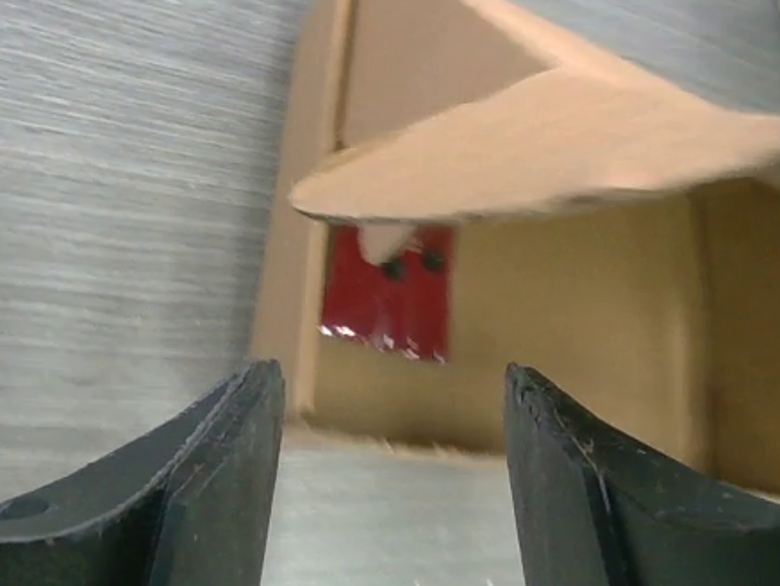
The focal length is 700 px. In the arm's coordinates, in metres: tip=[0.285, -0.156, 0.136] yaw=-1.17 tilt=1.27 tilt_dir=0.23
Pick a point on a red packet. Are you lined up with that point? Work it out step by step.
Red packet: pixel (390, 308)
Where the gripper would land if it went straight down: (234, 450)
Offset right in the picture: about 0.060 m
Offset up in the picture: about 0.062 m
Picture right, in the arm's axes = (cos(yaw), sin(yaw)) = (cos(-1.17), sin(-1.17)) = (0.390, -0.921)
Picture up, in the arm's axes = (-sin(yaw), cos(yaw)) = (0.921, 0.390)
Move = offset right * picture right + offset up * picture up = 0.060 * (0.390, -0.921) + 0.062 * (0.921, 0.390) = (0.081, -0.031) m
Goal = tip + move = (0.285, -0.156) + (0.081, -0.031) = (0.366, -0.187) m
Distance to move = sqrt(0.081^2 + (-0.031)^2) = 0.087 m
Lined up (within 0.02 m)? 0.087 >= 0.02, so no
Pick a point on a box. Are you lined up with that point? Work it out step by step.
Box: pixel (630, 259)
Where the gripper would land if it went straight down: (234, 450)
Offset right in the picture: about 0.205 m
Offset up in the picture: about 0.112 m
Picture right, in the arm's axes = (cos(yaw), sin(yaw)) = (cos(-1.17), sin(-1.17)) = (0.390, -0.921)
Picture up, in the arm's axes = (-sin(yaw), cos(yaw)) = (0.921, 0.390)
Move = offset right * picture right + offset up * picture up = 0.205 * (0.390, -0.921) + 0.112 * (0.921, 0.390) = (0.183, -0.145) m
Goal = tip + move = (0.285, -0.156) + (0.183, -0.145) = (0.468, -0.301) m
Distance to move = sqrt(0.183^2 + (-0.145)^2) = 0.233 m
Lined up (within 0.02 m)? 0.233 >= 0.02, so no
